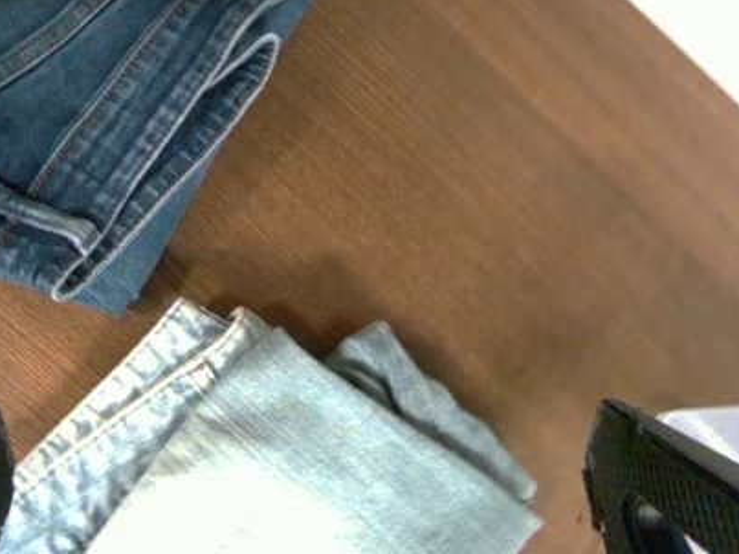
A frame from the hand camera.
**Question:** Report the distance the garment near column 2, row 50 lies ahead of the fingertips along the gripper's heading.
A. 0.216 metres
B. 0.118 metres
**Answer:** A

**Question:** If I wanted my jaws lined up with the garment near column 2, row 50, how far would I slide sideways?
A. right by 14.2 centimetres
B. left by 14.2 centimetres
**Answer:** B

